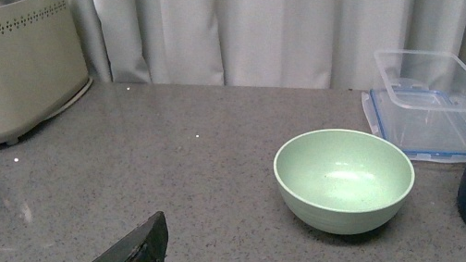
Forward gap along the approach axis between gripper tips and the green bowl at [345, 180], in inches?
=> ~10.3 in
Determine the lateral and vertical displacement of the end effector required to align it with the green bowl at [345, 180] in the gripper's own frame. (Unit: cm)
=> right: 6.4 cm / down: 17.9 cm
